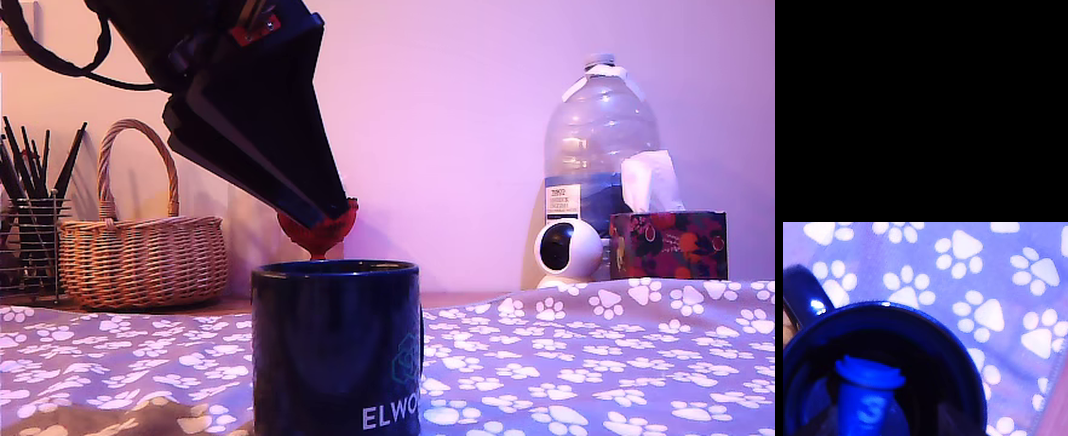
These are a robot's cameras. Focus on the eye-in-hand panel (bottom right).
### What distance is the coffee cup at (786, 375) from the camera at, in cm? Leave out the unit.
16.0

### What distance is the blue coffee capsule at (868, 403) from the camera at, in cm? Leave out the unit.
20.1

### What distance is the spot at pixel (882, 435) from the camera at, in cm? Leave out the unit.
21.8

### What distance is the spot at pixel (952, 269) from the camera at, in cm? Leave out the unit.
27.6

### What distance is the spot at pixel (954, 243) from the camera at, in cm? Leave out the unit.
28.0

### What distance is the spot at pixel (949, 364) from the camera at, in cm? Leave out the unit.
17.8

